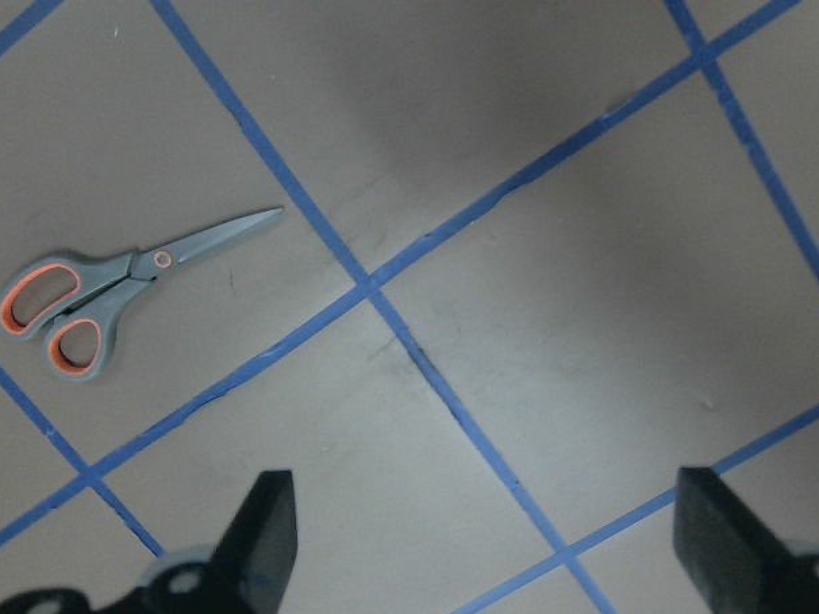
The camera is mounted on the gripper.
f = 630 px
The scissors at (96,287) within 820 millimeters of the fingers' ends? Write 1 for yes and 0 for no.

1

